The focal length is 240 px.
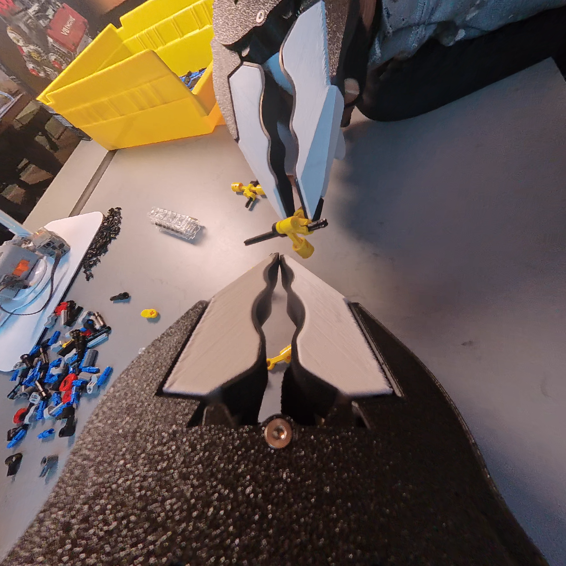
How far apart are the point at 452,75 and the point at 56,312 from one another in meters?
0.472

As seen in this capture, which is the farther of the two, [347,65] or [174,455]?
[347,65]

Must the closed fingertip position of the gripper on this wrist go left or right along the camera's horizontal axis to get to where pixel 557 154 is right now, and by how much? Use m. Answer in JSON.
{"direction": "right", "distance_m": 0.185}

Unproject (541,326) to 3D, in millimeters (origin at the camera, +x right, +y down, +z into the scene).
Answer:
(136, 23, 125)

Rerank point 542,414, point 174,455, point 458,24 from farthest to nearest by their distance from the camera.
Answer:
point 458,24
point 542,414
point 174,455

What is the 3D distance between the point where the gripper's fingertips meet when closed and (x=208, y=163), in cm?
23.4

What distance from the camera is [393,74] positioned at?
8.74 inches

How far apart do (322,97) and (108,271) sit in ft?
0.968

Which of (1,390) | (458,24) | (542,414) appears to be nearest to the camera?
(542,414)

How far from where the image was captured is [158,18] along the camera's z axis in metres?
0.397

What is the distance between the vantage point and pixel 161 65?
25.6 cm

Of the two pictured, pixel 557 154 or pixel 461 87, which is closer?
pixel 557 154

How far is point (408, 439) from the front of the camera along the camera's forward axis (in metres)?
0.055

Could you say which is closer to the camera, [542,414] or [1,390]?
[542,414]

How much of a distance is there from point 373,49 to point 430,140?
0.272 ft

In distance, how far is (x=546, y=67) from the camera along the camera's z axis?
0.191 meters

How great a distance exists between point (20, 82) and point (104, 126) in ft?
0.727

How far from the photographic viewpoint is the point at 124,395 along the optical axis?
6.3 centimetres

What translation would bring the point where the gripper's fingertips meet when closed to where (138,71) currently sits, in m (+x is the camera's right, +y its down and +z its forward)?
(-0.164, -0.227, 0.118)

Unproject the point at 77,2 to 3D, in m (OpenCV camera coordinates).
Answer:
(-0.372, -0.508, 0.430)

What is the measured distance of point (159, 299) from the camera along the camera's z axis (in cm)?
23.5

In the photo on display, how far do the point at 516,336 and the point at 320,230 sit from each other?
14.0cm

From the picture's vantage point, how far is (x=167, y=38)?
41.9 centimetres

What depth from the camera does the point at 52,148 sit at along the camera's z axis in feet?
5.154

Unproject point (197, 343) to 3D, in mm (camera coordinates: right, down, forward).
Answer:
(-28, 20, 79)

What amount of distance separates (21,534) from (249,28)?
1.245ft

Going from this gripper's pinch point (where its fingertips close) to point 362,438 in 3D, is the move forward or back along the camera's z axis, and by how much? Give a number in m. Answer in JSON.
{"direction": "back", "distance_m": 0.101}
